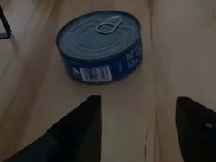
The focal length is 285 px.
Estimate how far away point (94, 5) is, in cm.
39.6
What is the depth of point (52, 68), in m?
0.299
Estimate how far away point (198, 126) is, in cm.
8.3
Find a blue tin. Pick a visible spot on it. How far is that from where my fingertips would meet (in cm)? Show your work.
Where the fingertips would meet: pixel (143, 111), depth ≈ 11.0 cm
Blue tin: pixel (99, 46), depth ≈ 26.4 cm
Ahead = object depth − fingertip depth = 26.4 − 11.0 = 15.4 cm
Right of the fingertips ≈ -2.7 cm
Down from the fingertips ≈ -3.3 cm
Total distance = √(ahead² + right² + down²) = √(15.4² + (-2.7)² + (-3.3)²) = 16.0 cm
